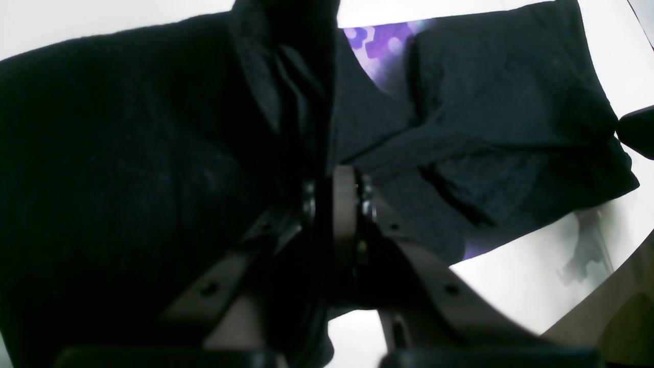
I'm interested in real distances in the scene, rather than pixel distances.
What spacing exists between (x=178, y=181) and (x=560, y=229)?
0.276 meters

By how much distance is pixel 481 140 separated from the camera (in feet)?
0.636

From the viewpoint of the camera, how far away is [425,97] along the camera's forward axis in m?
0.193

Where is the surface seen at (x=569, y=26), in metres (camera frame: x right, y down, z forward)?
(0.217, -0.147, 0.249)

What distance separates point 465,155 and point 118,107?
0.668 ft

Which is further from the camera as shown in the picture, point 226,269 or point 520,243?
point 520,243

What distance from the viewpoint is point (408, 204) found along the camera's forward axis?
18.1 centimetres

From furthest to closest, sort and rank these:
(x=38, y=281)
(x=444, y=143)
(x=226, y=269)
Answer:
(x=444, y=143) → (x=38, y=281) → (x=226, y=269)

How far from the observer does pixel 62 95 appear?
12.1 cm

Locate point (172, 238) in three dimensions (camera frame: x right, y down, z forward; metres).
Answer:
(-0.072, 0.023, 0.125)

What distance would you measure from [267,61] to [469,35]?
17.2 cm

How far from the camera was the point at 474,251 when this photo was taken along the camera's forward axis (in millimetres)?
189

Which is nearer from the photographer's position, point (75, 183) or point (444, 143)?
point (75, 183)

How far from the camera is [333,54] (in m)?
0.132

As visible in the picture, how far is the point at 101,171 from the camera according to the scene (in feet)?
0.399

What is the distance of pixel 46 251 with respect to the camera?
0.113 meters

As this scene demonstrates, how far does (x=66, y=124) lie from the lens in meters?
0.120

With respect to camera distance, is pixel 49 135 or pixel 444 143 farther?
pixel 444 143

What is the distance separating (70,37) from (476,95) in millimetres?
255

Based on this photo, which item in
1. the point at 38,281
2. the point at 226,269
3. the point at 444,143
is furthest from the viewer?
the point at 444,143

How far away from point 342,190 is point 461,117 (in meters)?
0.140

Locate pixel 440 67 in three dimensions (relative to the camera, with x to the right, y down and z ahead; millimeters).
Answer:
(78, -87, 200)
